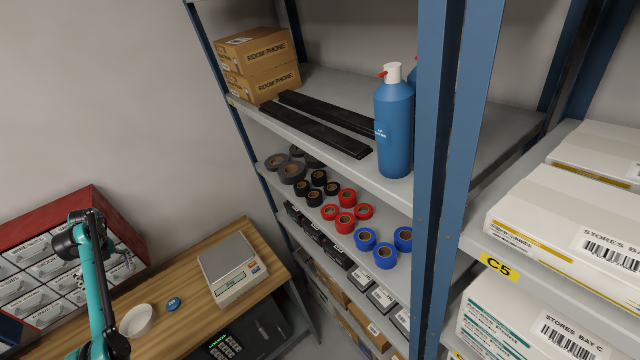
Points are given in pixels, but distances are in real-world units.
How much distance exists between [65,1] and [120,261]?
0.952 meters

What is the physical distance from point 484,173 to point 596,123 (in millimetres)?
200

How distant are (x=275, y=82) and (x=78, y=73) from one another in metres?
0.706

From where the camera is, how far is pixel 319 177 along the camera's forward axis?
43.58 inches

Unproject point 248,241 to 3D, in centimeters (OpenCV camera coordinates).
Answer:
(-36.7, 31.6, 140.2)

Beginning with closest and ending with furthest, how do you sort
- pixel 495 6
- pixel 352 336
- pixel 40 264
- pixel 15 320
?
pixel 495 6, pixel 40 264, pixel 15 320, pixel 352 336

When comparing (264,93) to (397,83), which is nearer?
(397,83)

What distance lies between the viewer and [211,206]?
150.6 centimetres

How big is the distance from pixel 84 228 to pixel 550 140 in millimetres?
1118

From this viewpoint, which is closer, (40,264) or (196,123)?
(40,264)

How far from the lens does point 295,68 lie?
982mm

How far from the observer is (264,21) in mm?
1265

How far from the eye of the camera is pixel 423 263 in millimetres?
522

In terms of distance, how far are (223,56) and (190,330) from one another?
3.634ft

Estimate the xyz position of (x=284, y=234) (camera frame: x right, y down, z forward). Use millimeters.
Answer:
(-221, 340, 1702)

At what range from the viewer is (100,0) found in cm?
93.0

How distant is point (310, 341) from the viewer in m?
1.857

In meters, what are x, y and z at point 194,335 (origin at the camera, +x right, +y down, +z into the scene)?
(-0.520, 0.645, 1.131)

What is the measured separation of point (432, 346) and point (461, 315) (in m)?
0.187

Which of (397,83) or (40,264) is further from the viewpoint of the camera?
(40,264)

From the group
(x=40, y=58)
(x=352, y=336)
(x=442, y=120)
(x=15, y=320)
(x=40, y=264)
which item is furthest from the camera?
(x=352, y=336)

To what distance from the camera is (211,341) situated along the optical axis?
47.88 inches

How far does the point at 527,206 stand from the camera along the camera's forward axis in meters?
0.372
